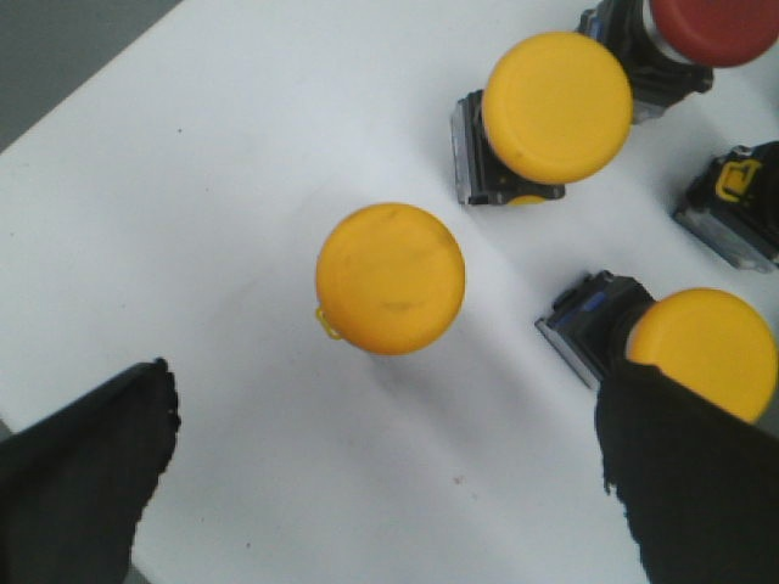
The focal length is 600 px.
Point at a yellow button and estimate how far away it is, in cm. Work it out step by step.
Location: (558, 100)
Edge pixels: (503, 162), (610, 54)
Size in pixels = √((610 - 503)² + (162 - 54)²) = 152 px
Actual size ≈ 3.8 cm
Depth = focal length · actual size / size in pixels = 600 · 3.8 / 152 = 15.0 cm
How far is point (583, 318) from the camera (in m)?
0.193
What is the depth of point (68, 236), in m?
0.214
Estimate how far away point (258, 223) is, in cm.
21.9
